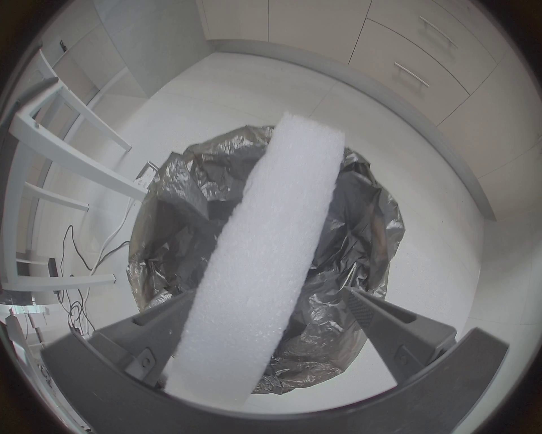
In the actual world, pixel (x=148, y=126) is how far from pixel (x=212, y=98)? approximately 295mm
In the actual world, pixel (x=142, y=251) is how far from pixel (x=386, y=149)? approximately 670mm
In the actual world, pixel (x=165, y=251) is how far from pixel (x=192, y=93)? approximately 709mm
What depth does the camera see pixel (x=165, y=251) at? approximately 122mm
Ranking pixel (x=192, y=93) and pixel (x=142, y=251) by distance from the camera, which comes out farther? pixel (x=192, y=93)
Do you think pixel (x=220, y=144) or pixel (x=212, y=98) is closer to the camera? pixel (x=220, y=144)
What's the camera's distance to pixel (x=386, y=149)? approximately 413mm
